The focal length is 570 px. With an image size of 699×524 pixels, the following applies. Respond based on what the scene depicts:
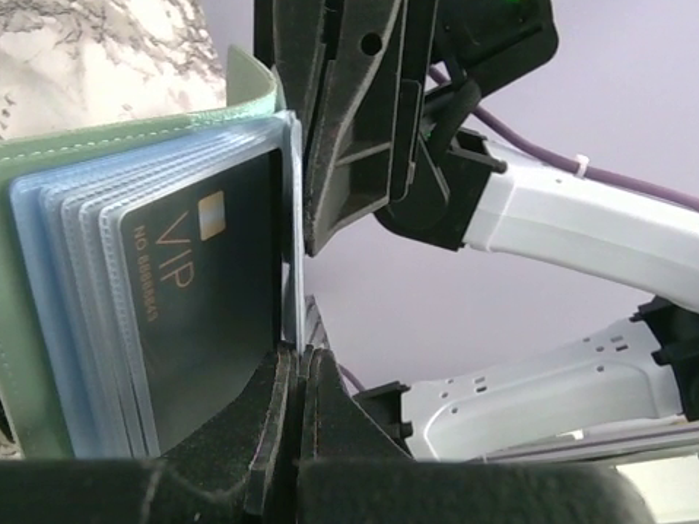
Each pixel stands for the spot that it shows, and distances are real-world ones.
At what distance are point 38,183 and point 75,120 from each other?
11.18 inches

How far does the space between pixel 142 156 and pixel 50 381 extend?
5.5 cm

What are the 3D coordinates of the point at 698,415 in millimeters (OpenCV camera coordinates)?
(234, 103, 384)

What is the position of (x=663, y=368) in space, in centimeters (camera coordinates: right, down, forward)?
(21.2, 7.2, 38.9)

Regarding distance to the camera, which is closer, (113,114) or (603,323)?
(113,114)

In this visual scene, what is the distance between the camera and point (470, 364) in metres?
0.792

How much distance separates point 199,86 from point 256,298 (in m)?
0.475

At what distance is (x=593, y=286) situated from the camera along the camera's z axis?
729 millimetres

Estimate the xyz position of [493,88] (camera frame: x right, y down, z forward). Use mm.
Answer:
(78, -93, 316)

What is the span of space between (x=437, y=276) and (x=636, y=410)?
36.4cm

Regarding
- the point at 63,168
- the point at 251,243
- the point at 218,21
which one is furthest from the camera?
the point at 218,21

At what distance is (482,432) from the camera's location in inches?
17.04

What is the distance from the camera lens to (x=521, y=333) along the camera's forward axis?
76.5cm

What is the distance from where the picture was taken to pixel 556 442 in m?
0.782

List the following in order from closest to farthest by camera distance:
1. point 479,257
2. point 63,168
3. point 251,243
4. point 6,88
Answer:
point 63,168 → point 251,243 → point 6,88 → point 479,257

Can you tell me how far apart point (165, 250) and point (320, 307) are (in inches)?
26.02

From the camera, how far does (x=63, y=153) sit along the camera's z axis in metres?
0.118

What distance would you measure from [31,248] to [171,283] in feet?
0.098

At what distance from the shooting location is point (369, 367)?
0.811 metres

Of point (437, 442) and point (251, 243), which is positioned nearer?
point (251, 243)

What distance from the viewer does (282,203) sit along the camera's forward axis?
15.8 cm

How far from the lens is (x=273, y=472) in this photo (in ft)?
0.238

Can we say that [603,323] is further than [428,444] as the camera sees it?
Yes
